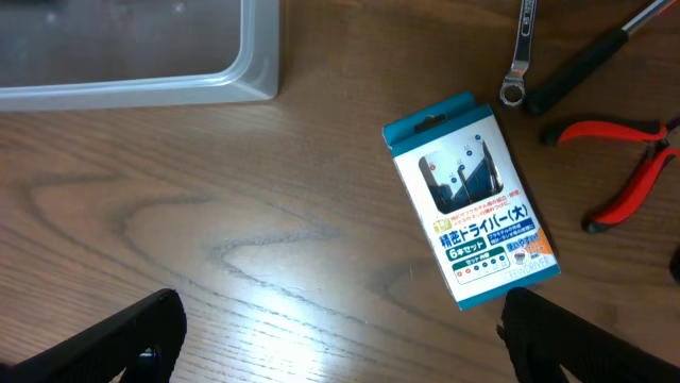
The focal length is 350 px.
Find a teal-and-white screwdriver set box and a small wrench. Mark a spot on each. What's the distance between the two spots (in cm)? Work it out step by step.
Teal-and-white screwdriver set box: pixel (485, 230), depth ≈ 24.5 cm
Small wrench: pixel (513, 94), depth ≈ 26.0 cm
Offset across the image ≈ 10.5 cm
Depth offset = 26.0 - 24.5 = 1.5 cm
Total distance = √(offset across the image² + depth offset²) = √(10.5² + 1.5²) = 10.6 cm
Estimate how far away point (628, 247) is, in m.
0.26
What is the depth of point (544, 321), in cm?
7.8
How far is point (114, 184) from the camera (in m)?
0.30
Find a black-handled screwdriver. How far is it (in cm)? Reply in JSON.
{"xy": [546, 96], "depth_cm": 25.0}
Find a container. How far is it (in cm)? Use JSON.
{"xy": [98, 53], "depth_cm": 30.0}
